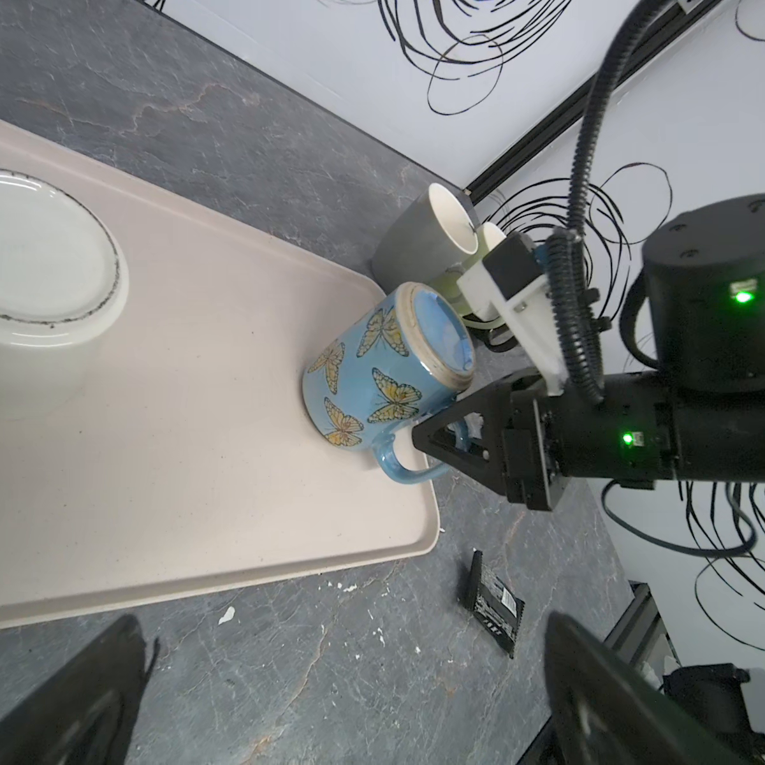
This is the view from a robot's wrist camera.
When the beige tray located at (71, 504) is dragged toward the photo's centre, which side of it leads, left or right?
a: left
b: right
b: right

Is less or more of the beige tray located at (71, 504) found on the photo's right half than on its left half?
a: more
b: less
b: less

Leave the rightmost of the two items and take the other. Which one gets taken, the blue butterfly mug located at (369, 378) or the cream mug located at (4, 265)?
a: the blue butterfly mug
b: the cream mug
b: the cream mug

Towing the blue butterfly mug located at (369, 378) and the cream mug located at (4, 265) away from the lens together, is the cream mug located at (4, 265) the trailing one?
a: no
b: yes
b: yes

